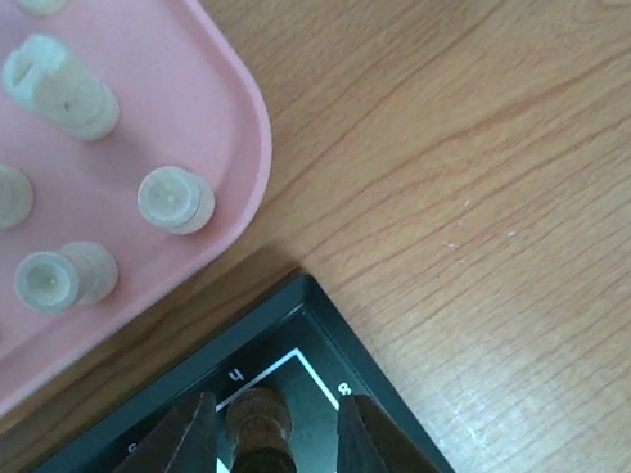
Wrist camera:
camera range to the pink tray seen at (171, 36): 5.3 in.
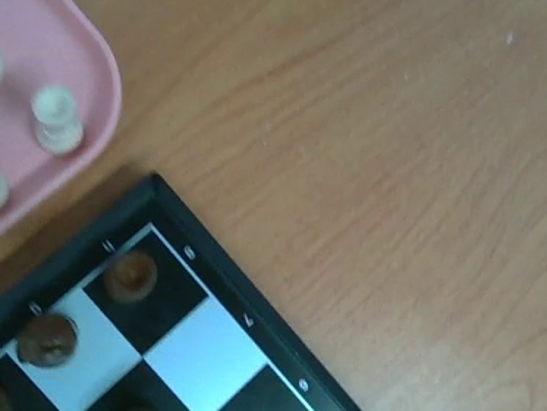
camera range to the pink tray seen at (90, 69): 8.4 in.
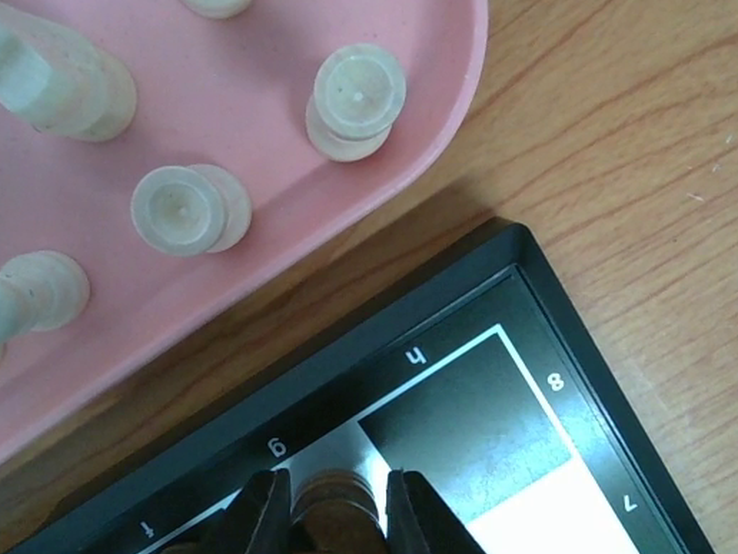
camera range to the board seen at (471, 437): 4.3 in.
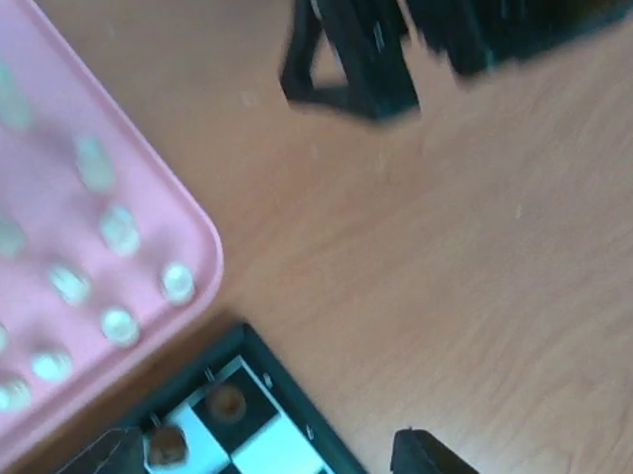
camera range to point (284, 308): 10.9 in.
